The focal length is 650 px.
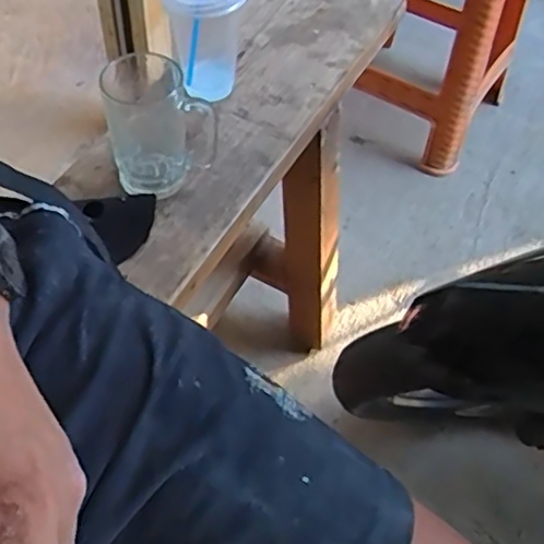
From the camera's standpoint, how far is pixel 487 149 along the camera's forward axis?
56.39 inches

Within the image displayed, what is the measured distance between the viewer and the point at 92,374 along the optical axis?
0.381m

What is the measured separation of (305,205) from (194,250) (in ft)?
0.955

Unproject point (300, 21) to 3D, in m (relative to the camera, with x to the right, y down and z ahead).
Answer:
(0.038, -0.327, 0.819)

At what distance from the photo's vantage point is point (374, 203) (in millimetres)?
1287

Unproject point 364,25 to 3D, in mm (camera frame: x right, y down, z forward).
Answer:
(118, -316, 810)

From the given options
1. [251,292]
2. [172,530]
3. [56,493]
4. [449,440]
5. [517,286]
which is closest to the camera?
[56,493]

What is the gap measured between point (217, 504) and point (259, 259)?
67.5 centimetres

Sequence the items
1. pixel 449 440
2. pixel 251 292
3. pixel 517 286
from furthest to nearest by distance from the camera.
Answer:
1. pixel 251 292
2. pixel 449 440
3. pixel 517 286

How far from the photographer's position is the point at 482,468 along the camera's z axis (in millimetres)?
996

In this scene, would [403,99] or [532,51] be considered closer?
[403,99]

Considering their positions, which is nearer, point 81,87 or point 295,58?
point 295,58

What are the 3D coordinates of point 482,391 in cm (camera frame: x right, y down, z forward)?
(20.5, 11.4, 67.0)

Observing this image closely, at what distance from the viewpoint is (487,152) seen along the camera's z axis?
4.679 ft

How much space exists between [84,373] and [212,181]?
0.317 meters

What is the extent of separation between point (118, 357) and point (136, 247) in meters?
0.217

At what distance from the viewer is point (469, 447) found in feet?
3.321

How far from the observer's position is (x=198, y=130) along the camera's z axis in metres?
0.711

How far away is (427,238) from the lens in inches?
49.45

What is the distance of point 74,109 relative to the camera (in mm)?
1398

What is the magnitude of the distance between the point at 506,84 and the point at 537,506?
3.089 ft

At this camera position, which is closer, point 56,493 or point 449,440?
point 56,493

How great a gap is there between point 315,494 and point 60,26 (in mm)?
1526
